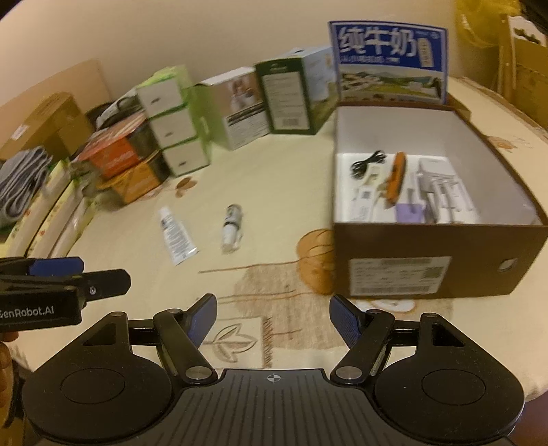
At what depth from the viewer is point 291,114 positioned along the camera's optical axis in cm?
57.8

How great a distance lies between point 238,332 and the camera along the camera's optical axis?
11.11 inches

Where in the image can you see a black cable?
(363,165)

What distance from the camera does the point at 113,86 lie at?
1086 millimetres

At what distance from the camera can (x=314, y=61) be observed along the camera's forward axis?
51.6cm

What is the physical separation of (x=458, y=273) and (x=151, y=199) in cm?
59.7

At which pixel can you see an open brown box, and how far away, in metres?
[431,261], 0.208 metres

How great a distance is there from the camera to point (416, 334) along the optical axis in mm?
77

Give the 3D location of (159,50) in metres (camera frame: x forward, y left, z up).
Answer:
(0.959, 0.587, 0.963)

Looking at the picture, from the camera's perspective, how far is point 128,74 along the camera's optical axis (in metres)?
1.043

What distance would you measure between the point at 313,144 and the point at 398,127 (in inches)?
8.01

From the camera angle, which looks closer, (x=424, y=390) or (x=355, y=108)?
(x=424, y=390)

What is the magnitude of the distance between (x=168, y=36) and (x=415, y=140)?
1.240m

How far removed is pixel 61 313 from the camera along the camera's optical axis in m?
0.097

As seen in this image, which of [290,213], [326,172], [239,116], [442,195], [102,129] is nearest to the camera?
[442,195]

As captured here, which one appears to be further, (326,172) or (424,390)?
(326,172)

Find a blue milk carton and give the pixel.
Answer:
(390, 62)

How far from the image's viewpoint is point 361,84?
41.7 cm

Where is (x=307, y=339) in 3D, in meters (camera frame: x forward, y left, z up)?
(0.261, -0.037, -0.110)

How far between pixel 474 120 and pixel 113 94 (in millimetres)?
1741
